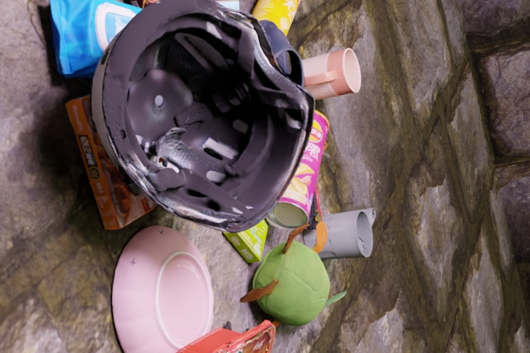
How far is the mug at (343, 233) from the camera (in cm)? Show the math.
Edges: (302, 237), (373, 237)
Real size parallel to the image plane ~ 12.9 cm
Apparent size = 373 - 302 = 71 px
Focal length ~ 730 px
Depth = focal length * real size / apparent size = 730 * 12.9 / 71 = 132.6 cm
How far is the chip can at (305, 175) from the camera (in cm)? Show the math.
Edges: (326, 117), (278, 227)
Real size parallel to the image plane ~ 19.4 cm
Apparent size = sqrt((326 - 278)**2 + (227 - 117)**2) = 120 px
Depth = focal length * real size / apparent size = 730 * 19.4 / 120 = 118.0 cm
